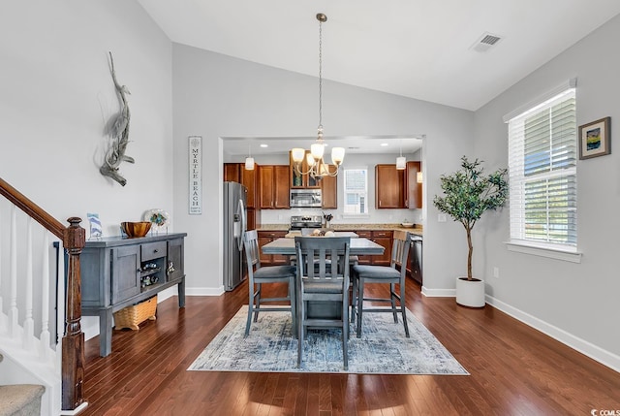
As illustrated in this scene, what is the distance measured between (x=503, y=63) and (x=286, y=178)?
15.2 ft

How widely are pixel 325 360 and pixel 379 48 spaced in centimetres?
314

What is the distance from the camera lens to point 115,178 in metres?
3.15

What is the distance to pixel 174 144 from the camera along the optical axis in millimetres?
4461

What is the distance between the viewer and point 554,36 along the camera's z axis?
2652 millimetres

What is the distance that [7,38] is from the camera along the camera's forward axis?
2.15 metres

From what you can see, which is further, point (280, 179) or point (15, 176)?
point (280, 179)

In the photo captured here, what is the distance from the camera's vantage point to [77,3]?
2768 millimetres

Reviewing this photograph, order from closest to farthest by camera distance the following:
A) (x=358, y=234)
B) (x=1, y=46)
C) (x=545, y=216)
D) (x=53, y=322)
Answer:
(x=1, y=46) → (x=53, y=322) → (x=545, y=216) → (x=358, y=234)

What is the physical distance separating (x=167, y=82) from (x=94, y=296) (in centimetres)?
302

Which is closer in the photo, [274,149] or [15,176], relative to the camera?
[15,176]

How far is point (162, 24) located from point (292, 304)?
12.6 feet

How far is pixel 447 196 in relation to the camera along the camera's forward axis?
4.03m

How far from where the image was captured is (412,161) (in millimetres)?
6660

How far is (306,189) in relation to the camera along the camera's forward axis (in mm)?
7059

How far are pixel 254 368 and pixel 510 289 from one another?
2.94 metres

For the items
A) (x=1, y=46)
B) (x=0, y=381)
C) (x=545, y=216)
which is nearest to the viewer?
(x=0, y=381)

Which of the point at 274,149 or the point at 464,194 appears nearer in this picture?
the point at 464,194

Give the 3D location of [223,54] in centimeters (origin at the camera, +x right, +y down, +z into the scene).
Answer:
(-121, -214, 445)

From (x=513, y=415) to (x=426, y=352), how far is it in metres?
0.81

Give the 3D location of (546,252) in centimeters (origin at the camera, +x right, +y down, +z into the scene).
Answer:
(222, 42, 299)

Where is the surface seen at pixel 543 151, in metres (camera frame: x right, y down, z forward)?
(2.31, -0.55, 3.14)

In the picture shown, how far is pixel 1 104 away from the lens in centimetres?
211
